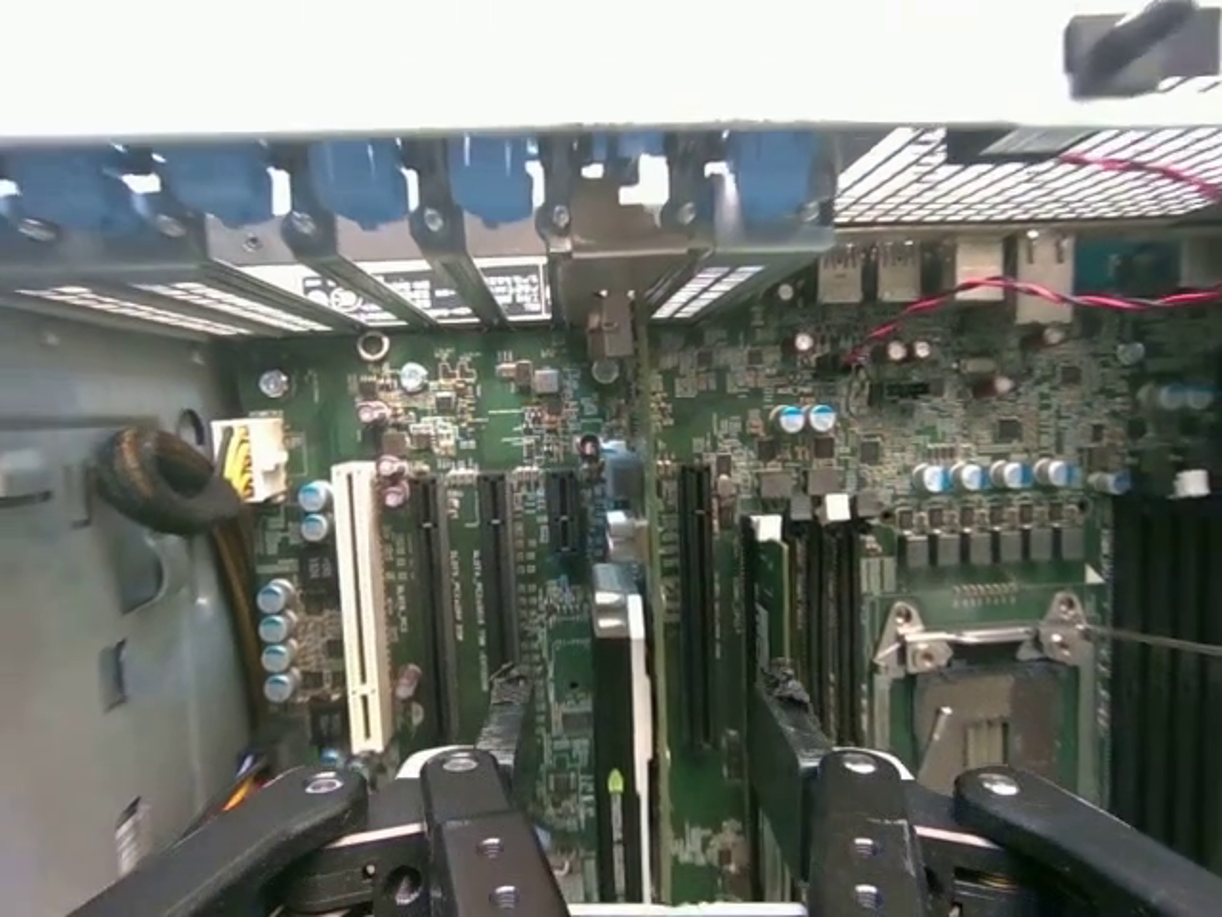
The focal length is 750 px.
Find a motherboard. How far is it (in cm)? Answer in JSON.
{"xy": [833, 491], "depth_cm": 23.3}
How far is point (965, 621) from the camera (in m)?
0.244
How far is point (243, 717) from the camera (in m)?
0.231
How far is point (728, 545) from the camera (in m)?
0.237
